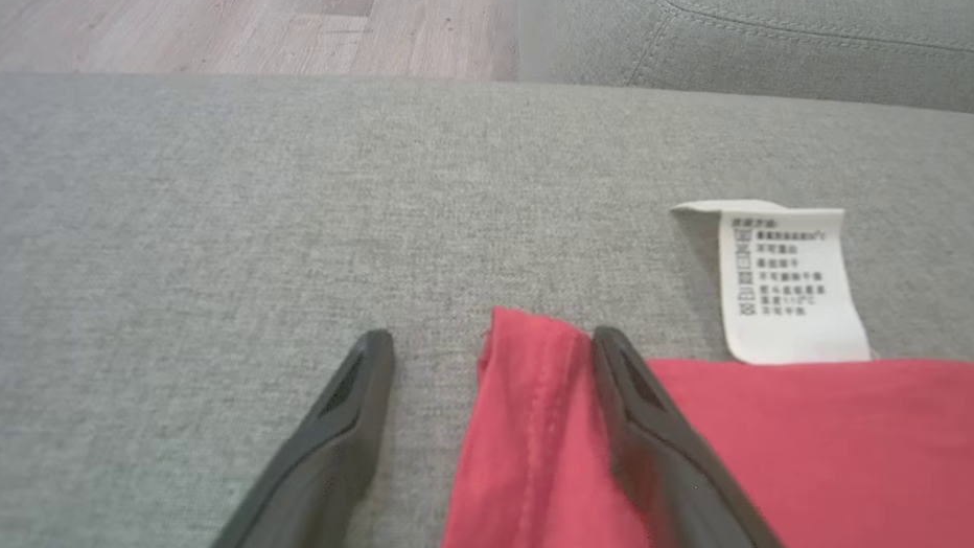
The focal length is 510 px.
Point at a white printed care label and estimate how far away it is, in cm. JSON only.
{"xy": [787, 284], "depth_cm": 11.3}
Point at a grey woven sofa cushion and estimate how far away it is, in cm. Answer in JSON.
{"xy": [82, 250], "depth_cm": 11.5}
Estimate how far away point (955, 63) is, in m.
0.303
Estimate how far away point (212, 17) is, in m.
0.861
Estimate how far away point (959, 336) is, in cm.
10.9
